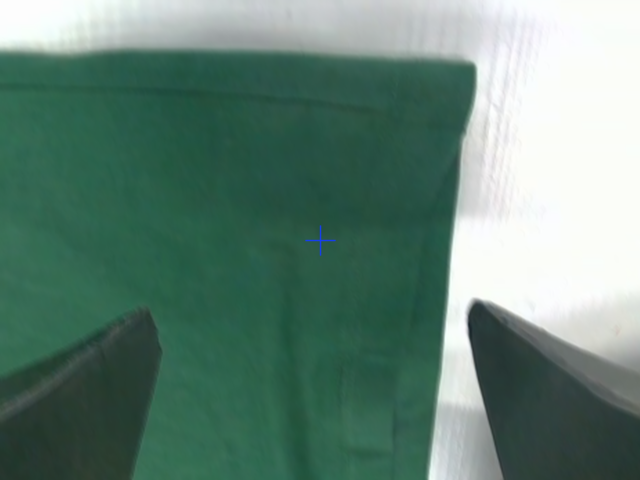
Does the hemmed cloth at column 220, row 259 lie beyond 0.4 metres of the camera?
nope

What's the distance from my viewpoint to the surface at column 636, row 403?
0.078 metres

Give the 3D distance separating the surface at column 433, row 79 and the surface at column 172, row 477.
0.213 metres

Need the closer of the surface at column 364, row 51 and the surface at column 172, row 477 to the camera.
the surface at column 364, row 51

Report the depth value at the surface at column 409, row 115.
0.172 metres

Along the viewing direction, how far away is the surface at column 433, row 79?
0.167 metres

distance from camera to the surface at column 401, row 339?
0.207 metres

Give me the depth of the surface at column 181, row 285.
0.212 metres

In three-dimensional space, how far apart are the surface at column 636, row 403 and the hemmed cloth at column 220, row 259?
0.152 metres

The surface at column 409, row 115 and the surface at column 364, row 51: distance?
0.024 metres

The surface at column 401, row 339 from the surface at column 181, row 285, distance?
0.088 metres

